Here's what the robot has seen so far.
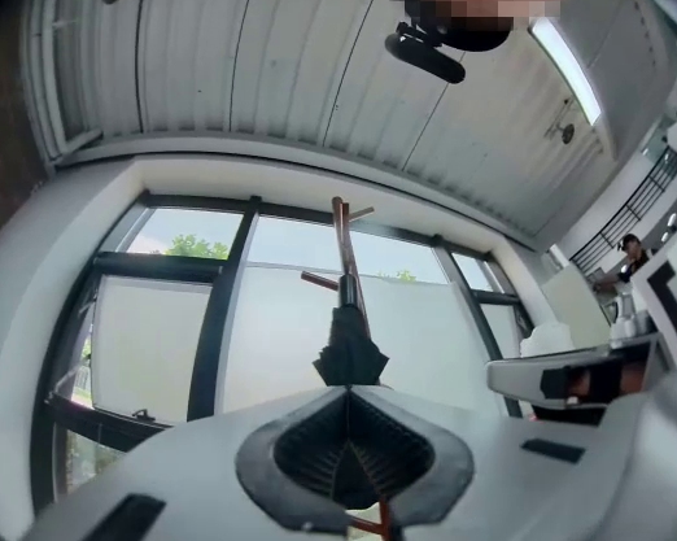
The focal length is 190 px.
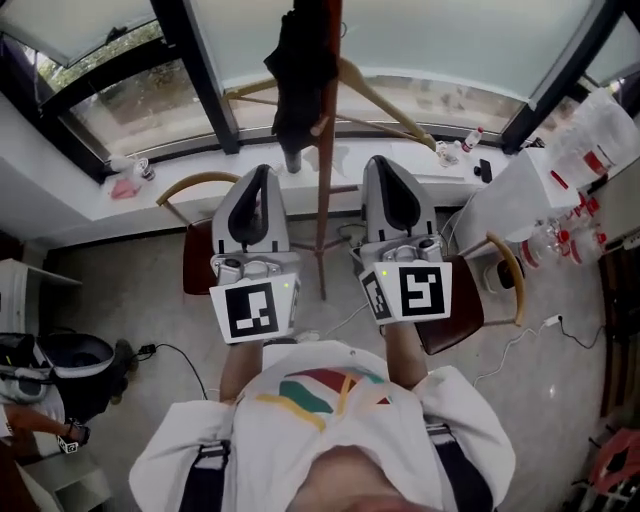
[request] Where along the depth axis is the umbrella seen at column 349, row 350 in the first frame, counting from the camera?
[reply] 0.7 feet
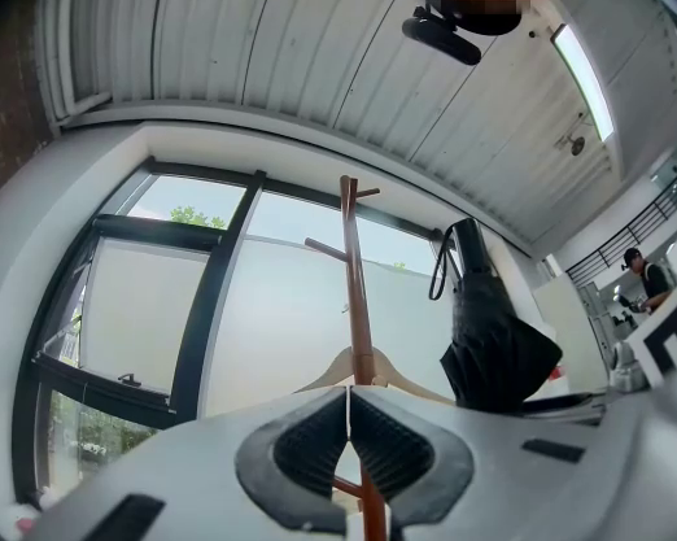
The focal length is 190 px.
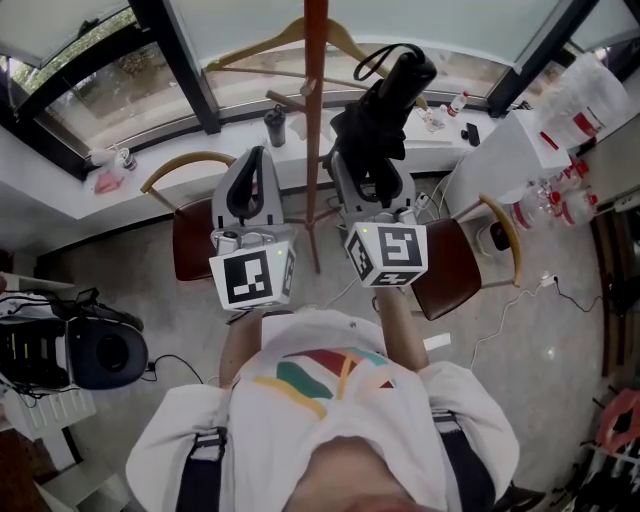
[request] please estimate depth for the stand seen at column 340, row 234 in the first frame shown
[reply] 1.4 feet
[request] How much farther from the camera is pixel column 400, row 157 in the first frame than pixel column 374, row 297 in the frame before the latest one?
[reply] 1.2 feet
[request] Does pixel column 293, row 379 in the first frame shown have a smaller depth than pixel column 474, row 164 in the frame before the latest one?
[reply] Yes
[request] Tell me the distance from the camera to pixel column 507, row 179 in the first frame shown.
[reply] 5.4 feet
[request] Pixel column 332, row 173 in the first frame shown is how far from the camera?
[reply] 4.6 feet
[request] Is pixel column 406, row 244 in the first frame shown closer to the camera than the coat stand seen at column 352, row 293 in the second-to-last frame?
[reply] No
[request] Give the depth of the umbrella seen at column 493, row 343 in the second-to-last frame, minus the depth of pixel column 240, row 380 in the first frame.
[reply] -2.0 feet
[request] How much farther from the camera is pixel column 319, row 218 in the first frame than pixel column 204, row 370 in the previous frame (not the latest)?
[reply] 3.1 feet
